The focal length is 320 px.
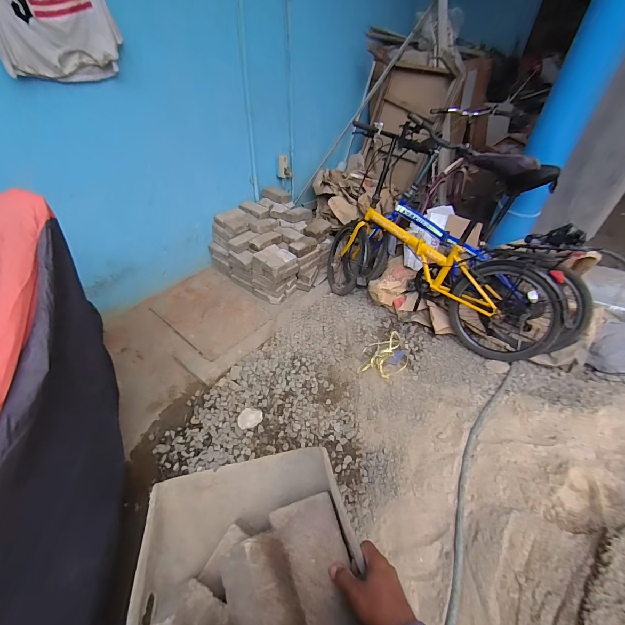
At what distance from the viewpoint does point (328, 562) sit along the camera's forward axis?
0.489 meters

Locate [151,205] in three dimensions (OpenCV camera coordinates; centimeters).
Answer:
(-101.1, -67.0, 202.3)

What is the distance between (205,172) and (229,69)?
622mm

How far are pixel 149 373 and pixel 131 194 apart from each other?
3.495ft

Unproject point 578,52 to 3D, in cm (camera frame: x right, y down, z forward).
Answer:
(119.9, -117.3, 145.6)

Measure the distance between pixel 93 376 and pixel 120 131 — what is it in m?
1.397

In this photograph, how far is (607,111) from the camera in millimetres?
1590

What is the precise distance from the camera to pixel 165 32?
5.462 ft

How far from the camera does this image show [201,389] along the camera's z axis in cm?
173.3

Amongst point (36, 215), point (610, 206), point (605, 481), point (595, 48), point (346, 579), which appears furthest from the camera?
point (610, 206)

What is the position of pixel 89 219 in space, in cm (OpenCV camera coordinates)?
(-123.4, -51.5, 178.5)

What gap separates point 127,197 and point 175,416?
129.6 centimetres

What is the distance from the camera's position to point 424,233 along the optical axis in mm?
2089

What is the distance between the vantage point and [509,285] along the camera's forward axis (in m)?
1.600

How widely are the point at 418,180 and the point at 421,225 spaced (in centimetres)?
26.6

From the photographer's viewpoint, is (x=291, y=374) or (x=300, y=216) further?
(x=300, y=216)

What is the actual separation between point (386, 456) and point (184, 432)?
0.958m

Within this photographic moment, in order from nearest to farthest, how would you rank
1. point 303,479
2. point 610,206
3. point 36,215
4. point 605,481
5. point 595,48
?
point 303,479 → point 36,215 → point 605,481 → point 595,48 → point 610,206

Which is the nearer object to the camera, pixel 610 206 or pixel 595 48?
pixel 595 48

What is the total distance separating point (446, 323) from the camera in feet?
6.036

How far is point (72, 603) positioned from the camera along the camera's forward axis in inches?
32.44

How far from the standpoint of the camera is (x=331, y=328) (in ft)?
6.502
